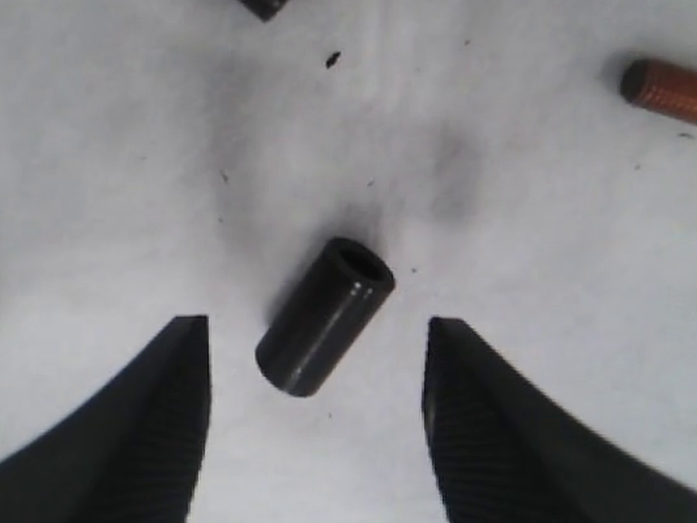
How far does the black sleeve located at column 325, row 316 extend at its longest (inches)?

Around 1.5 inches.

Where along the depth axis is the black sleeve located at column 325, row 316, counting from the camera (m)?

Around 0.143 meters.

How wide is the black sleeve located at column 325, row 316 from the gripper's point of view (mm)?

Around 18 millimeters.

